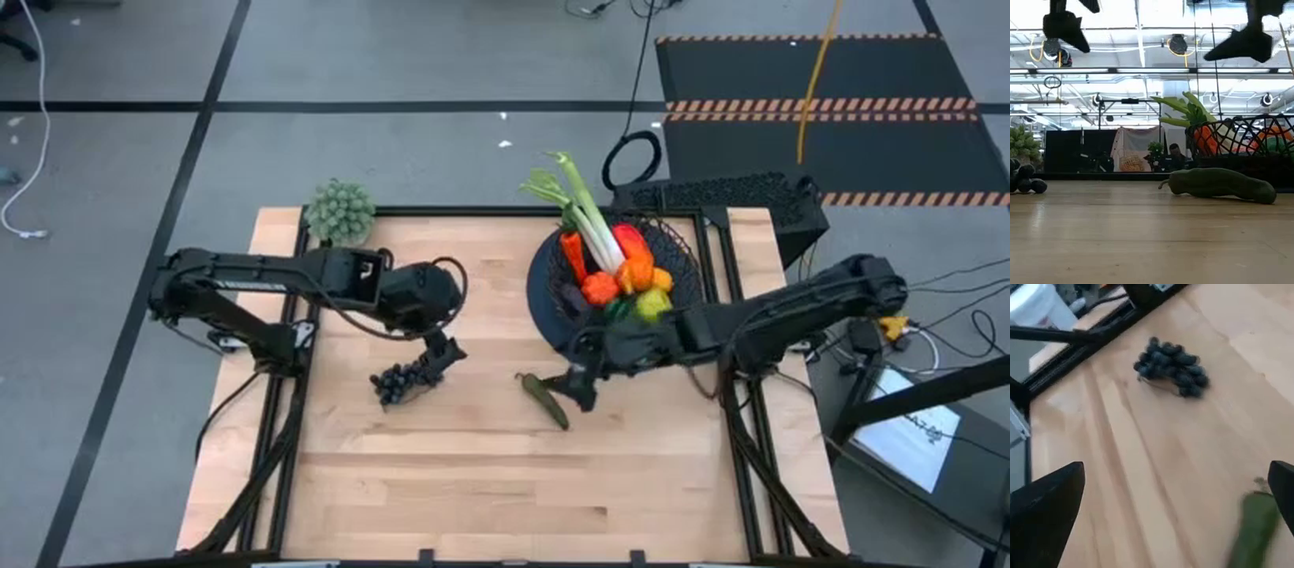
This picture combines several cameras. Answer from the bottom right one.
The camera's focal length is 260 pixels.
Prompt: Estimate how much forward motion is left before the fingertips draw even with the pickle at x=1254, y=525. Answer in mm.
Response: Approx. 94 mm.

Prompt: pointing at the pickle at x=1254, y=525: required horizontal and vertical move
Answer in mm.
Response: Right by 86 mm / down by 113 mm.

